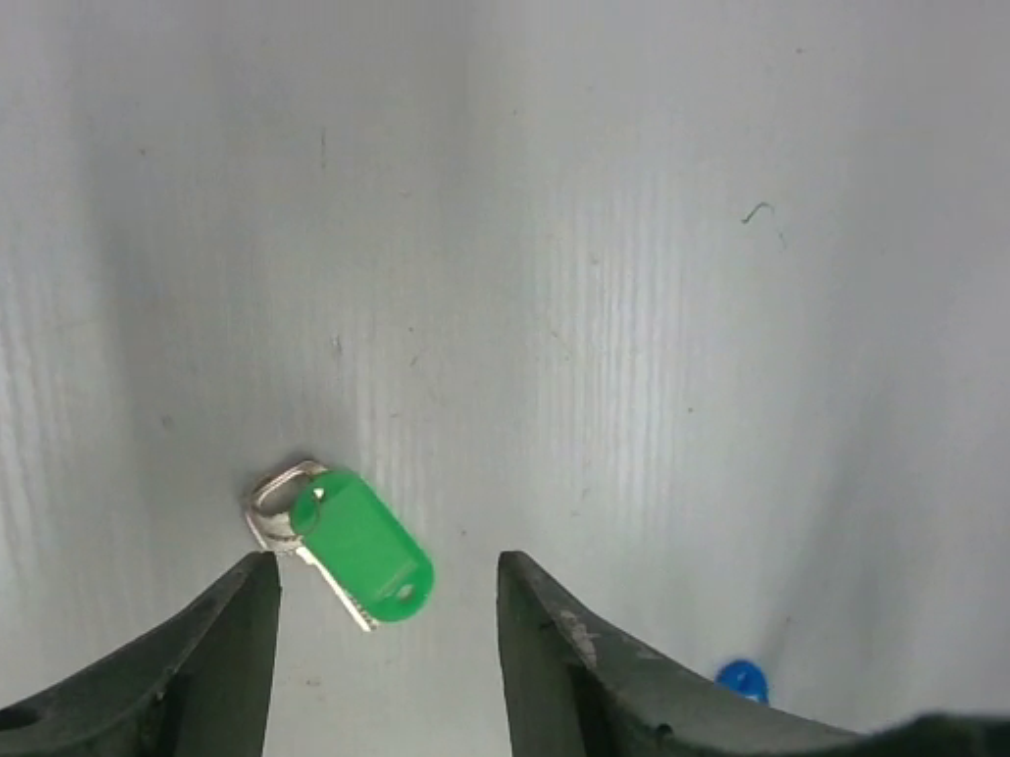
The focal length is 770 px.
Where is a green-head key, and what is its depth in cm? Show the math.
Position in the image: (369, 546)
Endpoints: (319, 571), (380, 497)
Size in the image = sqrt((380 - 319)^2 + (571 - 497)^2) = 96 px
Physical size: about 2.4 cm
Depth = focal length * physical size / size in the image = 770 * 2.4 / 96 = 19.2 cm
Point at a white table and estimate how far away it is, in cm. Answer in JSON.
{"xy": [699, 295], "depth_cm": 21.0}
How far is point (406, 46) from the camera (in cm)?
16.8
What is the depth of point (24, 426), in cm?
16.6
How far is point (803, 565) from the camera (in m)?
0.252
